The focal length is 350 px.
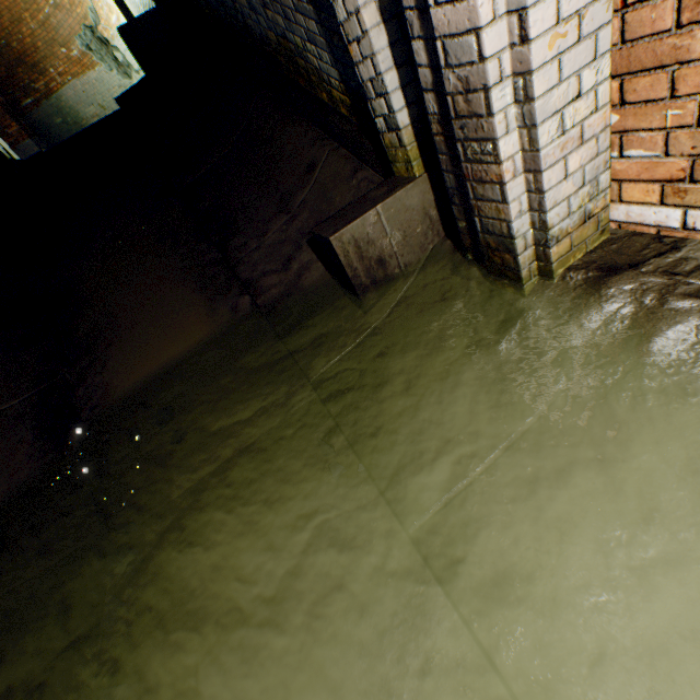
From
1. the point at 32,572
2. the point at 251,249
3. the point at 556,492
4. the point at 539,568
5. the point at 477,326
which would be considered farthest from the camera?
the point at 251,249

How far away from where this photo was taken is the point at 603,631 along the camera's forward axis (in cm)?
99

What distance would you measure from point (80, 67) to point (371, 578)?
633 inches

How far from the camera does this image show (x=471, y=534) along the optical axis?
1311mm

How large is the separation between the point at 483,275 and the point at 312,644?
1.92 metres

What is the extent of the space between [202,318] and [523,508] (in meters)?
2.72

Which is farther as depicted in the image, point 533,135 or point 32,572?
point 32,572

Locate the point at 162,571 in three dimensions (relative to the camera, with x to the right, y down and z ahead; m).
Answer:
(-1.06, 1.25, 1.98)

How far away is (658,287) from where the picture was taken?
51.9 inches

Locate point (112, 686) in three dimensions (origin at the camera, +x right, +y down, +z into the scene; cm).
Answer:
(-111, 157, 163)

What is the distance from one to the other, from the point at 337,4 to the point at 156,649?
10.8 ft

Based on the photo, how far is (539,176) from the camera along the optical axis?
4.42ft

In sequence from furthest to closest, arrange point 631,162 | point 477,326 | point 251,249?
point 251,249 → point 477,326 → point 631,162

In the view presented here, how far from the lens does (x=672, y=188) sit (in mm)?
1367

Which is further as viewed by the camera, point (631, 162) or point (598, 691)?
point (631, 162)

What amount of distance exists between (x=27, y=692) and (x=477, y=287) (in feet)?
9.79

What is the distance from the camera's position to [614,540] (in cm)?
109

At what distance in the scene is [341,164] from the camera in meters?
2.92

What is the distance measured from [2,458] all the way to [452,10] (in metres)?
3.78

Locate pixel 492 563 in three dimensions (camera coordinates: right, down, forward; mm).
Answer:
(496, 743, 1217)

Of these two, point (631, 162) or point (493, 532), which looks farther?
point (631, 162)

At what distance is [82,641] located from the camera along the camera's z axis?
1.75m

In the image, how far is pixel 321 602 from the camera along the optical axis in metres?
1.50
